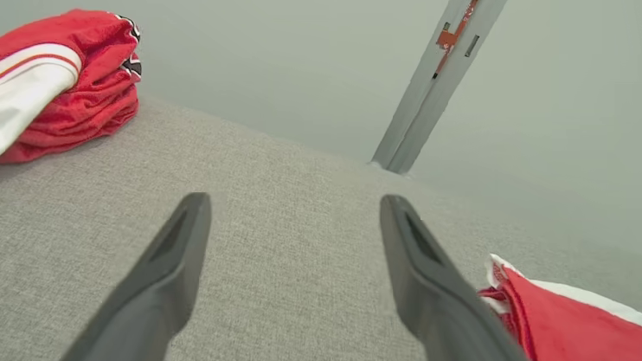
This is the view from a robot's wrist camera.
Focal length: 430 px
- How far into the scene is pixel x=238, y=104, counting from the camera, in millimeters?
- 739 millimeters, roughly.
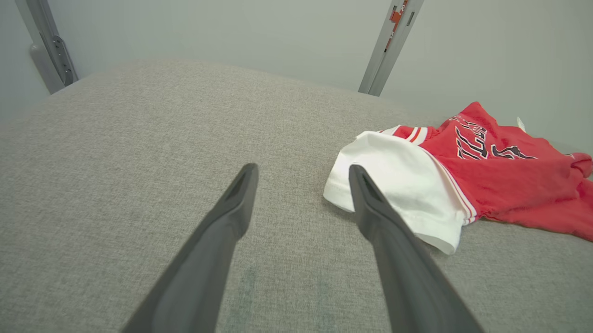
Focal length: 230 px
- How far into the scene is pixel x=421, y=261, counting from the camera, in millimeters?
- 61 millimeters, roughly.
